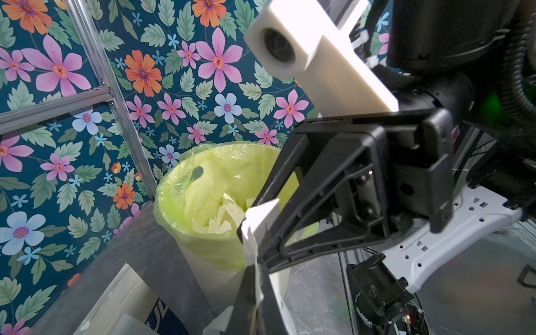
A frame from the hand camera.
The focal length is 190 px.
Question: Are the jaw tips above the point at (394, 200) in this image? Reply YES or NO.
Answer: NO.

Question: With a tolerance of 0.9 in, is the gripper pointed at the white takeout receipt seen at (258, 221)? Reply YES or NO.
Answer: YES.

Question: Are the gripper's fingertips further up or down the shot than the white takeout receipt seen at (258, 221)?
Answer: Down.

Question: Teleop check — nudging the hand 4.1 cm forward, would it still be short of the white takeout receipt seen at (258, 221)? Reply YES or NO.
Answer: NO.

